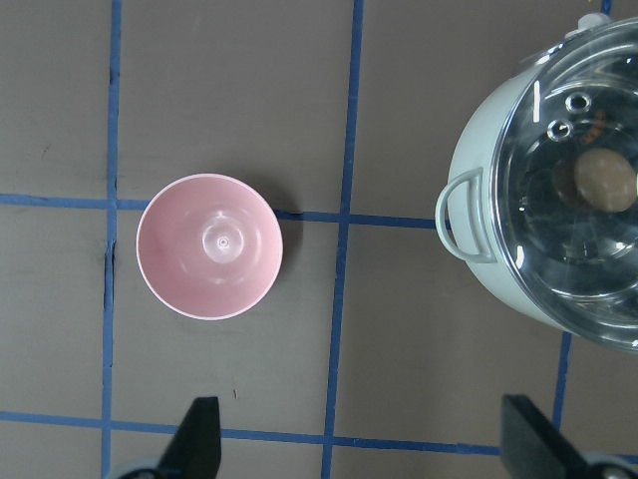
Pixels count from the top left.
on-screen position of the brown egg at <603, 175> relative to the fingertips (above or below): above
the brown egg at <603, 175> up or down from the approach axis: up
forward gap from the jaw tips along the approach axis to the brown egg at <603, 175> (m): 0.26
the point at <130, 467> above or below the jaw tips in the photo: below
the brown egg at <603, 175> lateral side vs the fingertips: right
